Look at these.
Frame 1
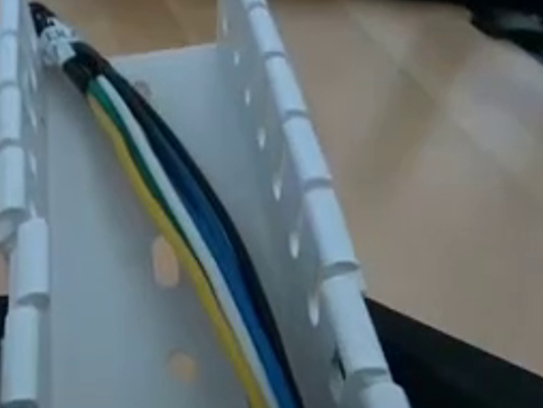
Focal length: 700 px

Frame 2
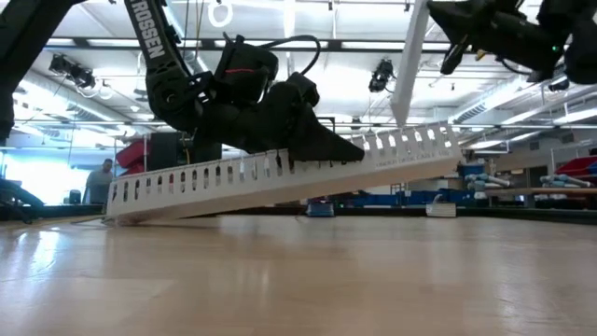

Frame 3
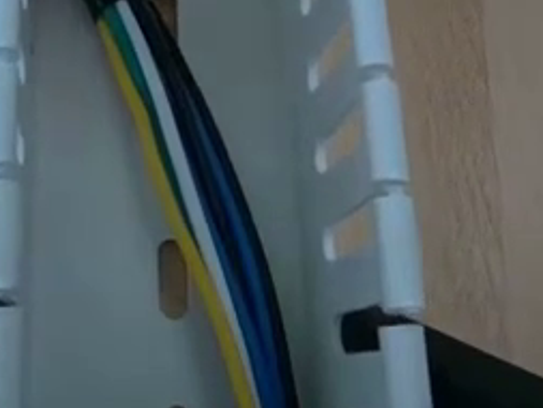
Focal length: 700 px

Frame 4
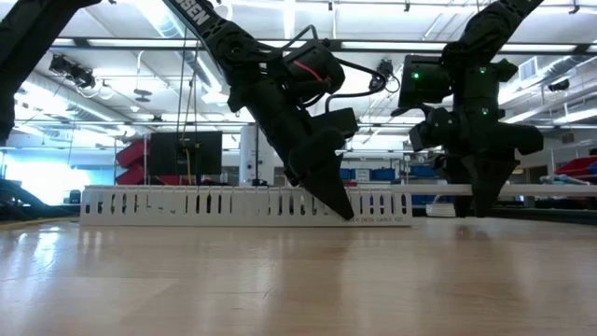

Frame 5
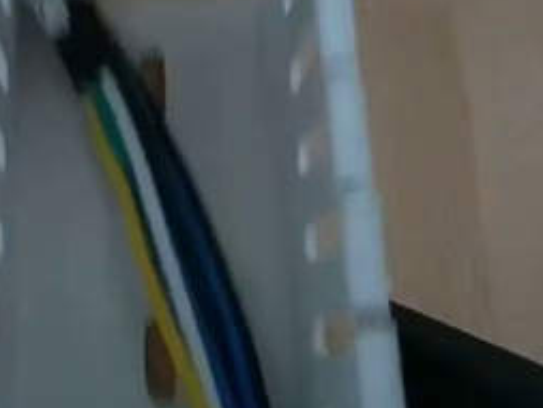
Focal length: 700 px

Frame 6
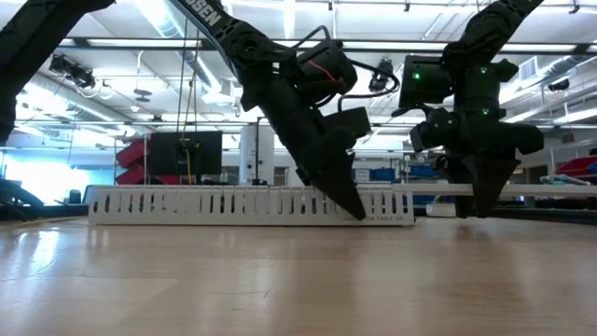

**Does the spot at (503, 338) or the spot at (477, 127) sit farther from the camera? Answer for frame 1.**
spot at (477, 127)

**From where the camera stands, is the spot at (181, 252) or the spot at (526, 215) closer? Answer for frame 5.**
spot at (181, 252)

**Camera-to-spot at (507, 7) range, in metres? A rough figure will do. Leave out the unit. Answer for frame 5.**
0.15

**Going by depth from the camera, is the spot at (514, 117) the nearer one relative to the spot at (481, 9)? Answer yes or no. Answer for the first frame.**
Yes

